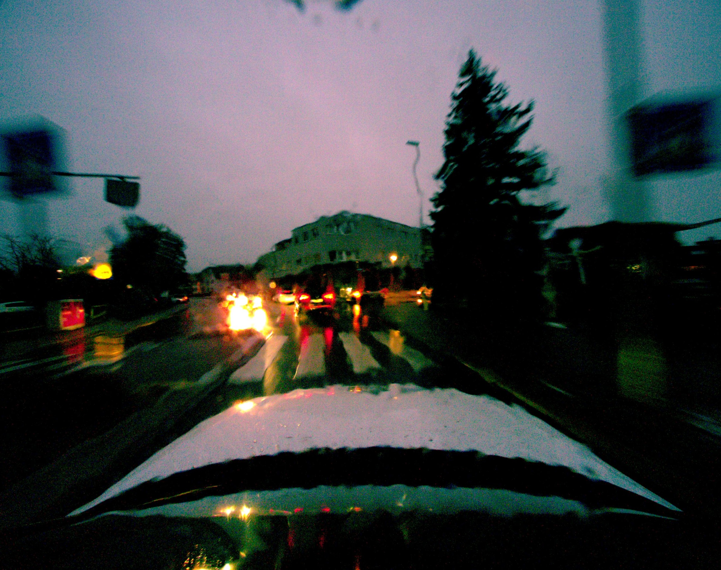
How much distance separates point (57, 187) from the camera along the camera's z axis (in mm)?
3184

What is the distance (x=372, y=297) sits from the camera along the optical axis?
26.5 meters

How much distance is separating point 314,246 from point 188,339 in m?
29.6

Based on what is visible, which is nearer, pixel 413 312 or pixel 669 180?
pixel 669 180

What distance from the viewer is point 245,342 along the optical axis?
738 centimetres

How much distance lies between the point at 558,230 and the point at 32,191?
17467 millimetres

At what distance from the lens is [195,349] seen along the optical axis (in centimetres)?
683

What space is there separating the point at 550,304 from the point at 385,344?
584 cm

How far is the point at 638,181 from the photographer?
3081 millimetres

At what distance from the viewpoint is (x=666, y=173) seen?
120 inches

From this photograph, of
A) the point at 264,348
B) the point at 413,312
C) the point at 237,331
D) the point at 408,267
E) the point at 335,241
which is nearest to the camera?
the point at 264,348

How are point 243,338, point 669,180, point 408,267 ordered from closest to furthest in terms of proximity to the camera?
1. point 669,180
2. point 243,338
3. point 408,267

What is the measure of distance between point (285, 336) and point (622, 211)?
781 cm

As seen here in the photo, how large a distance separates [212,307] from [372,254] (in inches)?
1128

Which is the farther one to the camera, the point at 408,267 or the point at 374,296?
the point at 408,267

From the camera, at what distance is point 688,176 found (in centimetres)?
304

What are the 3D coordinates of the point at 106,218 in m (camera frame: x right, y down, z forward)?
(-3.41, -0.85, 3.55)

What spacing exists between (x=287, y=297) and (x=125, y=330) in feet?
46.1

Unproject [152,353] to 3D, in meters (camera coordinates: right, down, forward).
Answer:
(-5.15, 1.68, 6.51)

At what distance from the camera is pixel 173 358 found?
610 centimetres

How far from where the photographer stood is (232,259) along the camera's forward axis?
29.4ft

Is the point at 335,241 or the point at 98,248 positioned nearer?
the point at 98,248

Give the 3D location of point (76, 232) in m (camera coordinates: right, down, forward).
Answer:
(-3.54, -0.61, 3.30)
